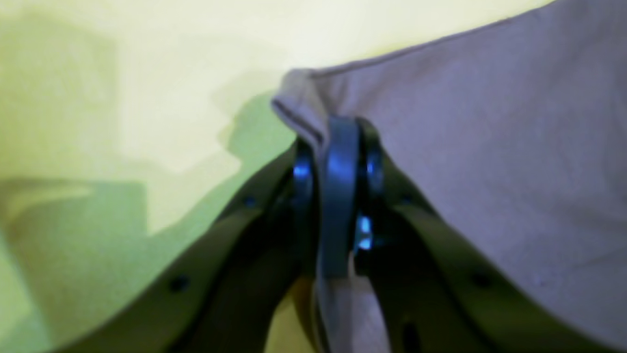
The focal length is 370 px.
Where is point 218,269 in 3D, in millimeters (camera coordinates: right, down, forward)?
(-17, 17, 69)

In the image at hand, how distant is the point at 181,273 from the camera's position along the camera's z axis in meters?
0.069

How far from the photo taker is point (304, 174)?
0.318ft

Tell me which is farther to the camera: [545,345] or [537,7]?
[537,7]

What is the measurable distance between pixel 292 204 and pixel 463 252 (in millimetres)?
44

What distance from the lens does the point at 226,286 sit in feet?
0.230

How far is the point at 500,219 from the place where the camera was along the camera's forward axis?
165mm

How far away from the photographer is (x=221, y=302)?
6.8 cm

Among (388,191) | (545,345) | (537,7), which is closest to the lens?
(545,345)

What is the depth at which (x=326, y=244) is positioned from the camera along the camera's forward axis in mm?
100

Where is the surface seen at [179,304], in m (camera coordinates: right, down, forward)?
(-0.022, 0.021, 0.061)

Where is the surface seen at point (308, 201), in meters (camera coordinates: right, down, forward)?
(-0.001, 0.006, 0.097)

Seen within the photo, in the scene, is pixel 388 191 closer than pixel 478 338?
No

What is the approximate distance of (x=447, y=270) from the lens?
0.065 m

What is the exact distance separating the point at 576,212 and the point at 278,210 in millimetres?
162

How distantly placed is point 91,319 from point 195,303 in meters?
0.082

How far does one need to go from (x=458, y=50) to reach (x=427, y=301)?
13.5 centimetres

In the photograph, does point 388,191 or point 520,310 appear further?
point 388,191

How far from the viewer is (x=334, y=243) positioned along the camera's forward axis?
100mm

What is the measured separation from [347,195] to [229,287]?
3.9 centimetres

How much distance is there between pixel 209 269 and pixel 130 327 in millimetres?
16

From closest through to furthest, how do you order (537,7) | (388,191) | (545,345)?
1. (545,345)
2. (388,191)
3. (537,7)

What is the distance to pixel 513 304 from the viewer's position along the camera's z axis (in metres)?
0.059
